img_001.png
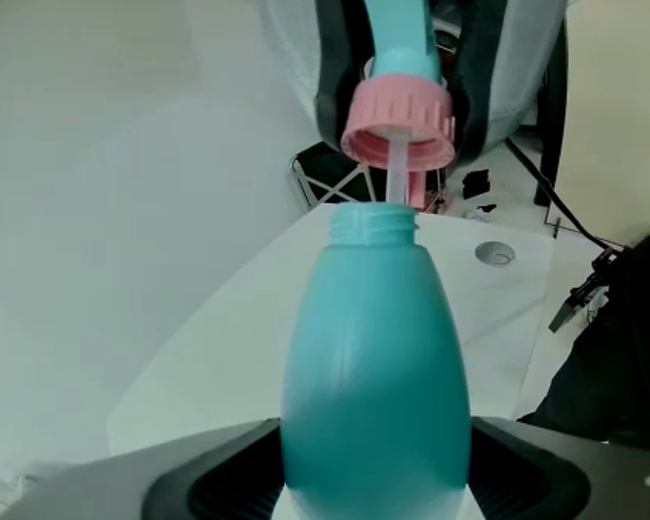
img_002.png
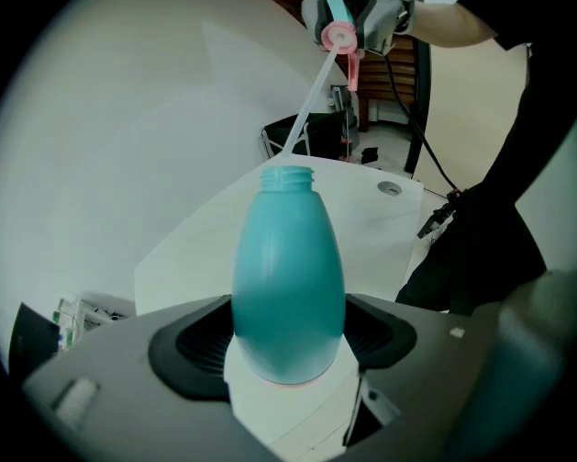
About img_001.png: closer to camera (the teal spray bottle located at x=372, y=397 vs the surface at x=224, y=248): The teal spray bottle located at x=372, y=397
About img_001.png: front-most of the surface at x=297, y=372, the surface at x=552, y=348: The surface at x=297, y=372
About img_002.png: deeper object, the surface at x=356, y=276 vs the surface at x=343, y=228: The surface at x=343, y=228
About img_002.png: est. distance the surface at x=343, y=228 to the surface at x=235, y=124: 1.225 metres
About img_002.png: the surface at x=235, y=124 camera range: 0.930 metres
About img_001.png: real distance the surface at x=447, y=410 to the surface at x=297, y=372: 0.045 metres
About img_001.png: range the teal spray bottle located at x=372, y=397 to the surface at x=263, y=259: 0.534 metres
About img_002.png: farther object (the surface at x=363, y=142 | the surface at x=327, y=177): The surface at x=363, y=142
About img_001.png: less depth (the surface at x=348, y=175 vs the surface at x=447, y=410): The surface at x=447, y=410
